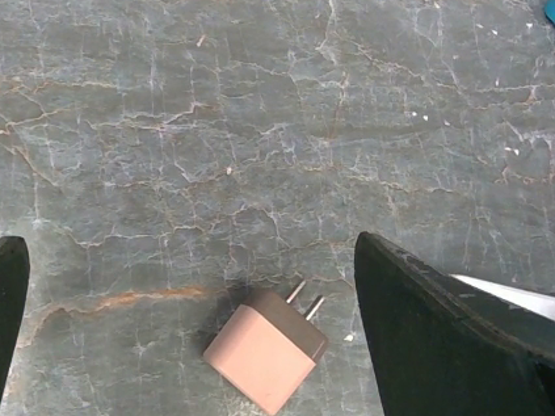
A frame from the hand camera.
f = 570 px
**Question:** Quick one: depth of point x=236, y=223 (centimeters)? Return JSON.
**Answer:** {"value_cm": 29.3}

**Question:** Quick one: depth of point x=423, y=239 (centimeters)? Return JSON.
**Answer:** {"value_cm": 32.7}

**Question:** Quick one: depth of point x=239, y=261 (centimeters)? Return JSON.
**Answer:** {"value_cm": 29.1}

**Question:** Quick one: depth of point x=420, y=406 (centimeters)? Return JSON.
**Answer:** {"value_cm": 11.4}

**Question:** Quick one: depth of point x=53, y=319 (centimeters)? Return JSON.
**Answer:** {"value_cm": 25.8}

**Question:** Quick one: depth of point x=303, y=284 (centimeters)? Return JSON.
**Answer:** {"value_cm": 28.3}

